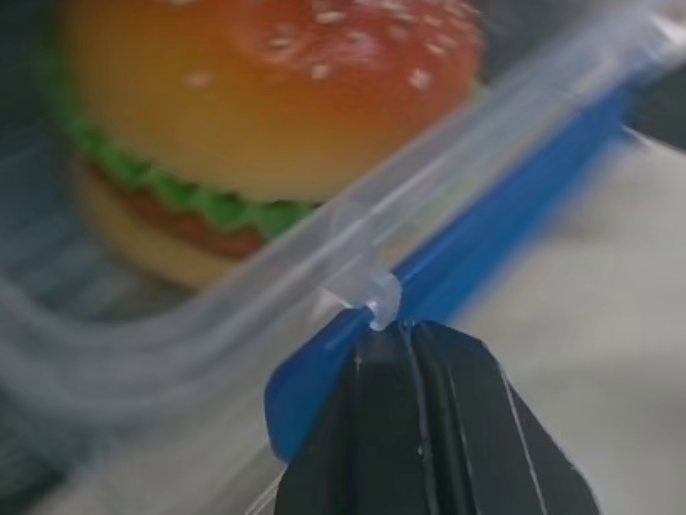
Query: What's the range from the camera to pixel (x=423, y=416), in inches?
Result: 2.7in.
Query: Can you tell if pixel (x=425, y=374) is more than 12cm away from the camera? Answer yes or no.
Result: No.
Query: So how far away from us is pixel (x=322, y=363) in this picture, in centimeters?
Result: 9.4cm.
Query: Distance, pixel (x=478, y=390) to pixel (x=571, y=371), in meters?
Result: 0.117m.
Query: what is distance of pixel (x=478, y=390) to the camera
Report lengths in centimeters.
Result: 7.1cm.
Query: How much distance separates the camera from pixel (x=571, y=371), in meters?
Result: 0.177m.
